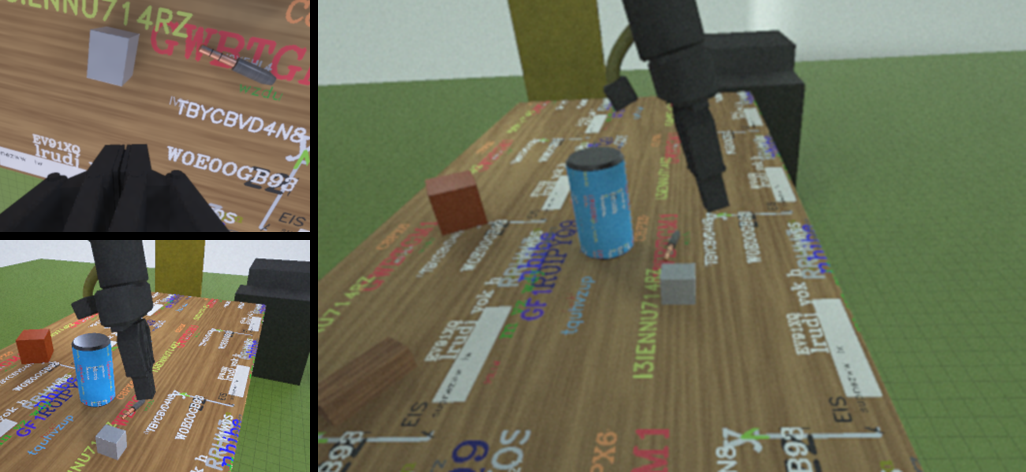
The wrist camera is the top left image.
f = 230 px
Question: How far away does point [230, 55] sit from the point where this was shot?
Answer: 0.179m.

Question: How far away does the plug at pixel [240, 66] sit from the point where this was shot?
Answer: 0.171m.

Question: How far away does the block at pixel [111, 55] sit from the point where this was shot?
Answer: 0.159m.

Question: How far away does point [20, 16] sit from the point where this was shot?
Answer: 0.191m.

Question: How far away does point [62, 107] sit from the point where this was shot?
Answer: 0.222m.

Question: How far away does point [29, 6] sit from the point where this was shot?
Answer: 0.186m.

